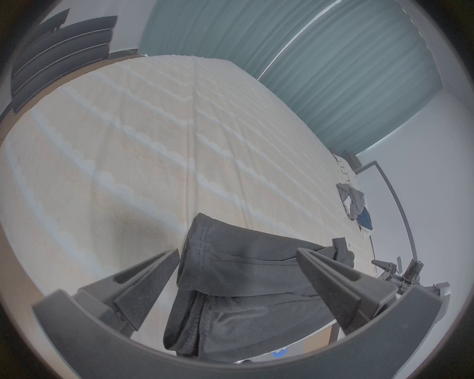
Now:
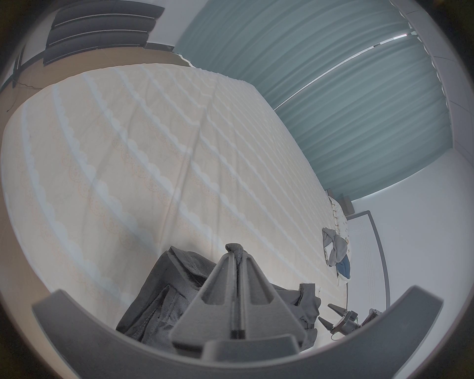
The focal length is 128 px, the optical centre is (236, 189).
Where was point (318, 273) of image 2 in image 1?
[344, 227]
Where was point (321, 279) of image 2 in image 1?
[348, 233]
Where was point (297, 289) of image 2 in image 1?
[331, 244]
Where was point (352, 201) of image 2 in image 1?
[357, 155]
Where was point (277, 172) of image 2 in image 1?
[281, 134]
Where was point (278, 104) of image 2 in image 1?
[260, 73]
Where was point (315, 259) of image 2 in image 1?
[338, 214]
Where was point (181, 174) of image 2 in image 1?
[189, 146]
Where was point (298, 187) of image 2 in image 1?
[304, 147]
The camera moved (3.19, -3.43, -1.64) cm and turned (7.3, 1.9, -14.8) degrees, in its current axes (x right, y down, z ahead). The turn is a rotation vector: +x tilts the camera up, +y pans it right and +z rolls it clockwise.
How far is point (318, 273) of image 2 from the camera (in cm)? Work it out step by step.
In image 1: (344, 227)
Lens distortion: too large to triangulate
Depth ~ 46.5 cm
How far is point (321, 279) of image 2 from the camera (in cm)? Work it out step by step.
In image 1: (348, 233)
Lens distortion: too large to triangulate
Depth ~ 47.2 cm
